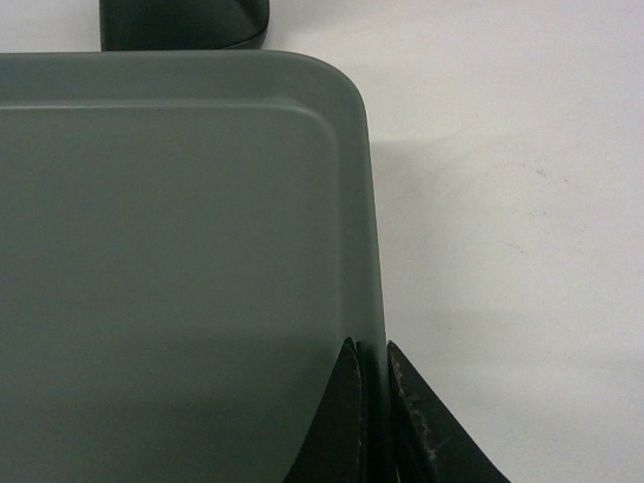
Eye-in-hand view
Q1. Give a pixel on the tray, and its distance along the optical axis in m. It may not be in the frame, in which case answer "missing".
A1. (150, 264), 0.123 m

Q2. How far away does point (399, 292) sit from the point where this was shot, in m? Digits only.
A2. 0.178

